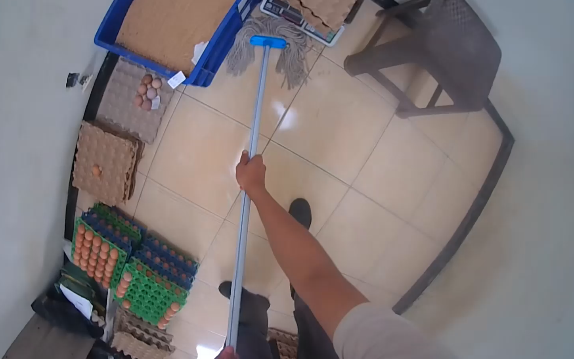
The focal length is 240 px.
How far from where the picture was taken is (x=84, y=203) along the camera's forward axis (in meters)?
0.921

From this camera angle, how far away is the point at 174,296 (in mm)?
813

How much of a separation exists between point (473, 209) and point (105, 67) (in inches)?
78.56

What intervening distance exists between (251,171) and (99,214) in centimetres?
82.2

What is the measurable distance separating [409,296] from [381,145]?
3.143 feet

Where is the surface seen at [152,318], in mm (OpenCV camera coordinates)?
(-601, 648, 862)

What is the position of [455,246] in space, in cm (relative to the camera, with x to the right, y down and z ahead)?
(98.8, 38.2, 112.6)

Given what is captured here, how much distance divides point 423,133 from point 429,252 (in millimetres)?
710

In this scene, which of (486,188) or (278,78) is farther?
(486,188)

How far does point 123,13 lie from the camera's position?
0.583m

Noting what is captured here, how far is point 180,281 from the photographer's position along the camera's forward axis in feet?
2.939

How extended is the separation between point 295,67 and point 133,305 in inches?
48.03

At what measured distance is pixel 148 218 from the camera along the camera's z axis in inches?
40.02

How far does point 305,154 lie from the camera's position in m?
1.002

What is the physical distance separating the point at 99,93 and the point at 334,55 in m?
1.015

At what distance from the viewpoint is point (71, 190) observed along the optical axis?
0.846 meters

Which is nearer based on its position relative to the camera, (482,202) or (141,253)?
(141,253)

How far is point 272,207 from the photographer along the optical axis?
0.477 meters

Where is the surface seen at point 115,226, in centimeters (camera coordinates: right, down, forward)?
(-77.6, 21.7, 89.9)

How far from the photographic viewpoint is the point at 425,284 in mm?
1167

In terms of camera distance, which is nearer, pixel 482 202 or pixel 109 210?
pixel 109 210
